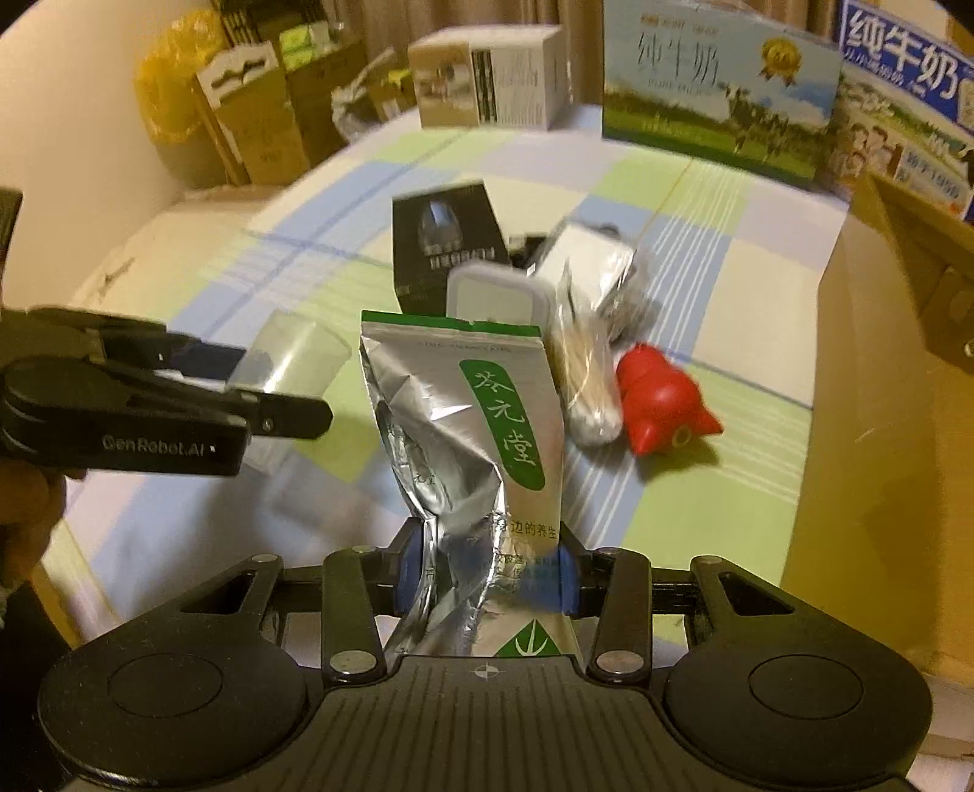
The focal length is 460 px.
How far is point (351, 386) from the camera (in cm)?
29.6
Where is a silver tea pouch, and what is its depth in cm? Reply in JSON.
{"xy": [464, 399], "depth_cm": 13.0}
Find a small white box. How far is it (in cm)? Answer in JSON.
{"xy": [502, 75], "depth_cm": 44.9}
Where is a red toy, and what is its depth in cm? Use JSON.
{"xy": [664, 410], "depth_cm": 21.5}
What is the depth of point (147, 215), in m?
1.21
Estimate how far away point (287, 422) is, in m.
0.16
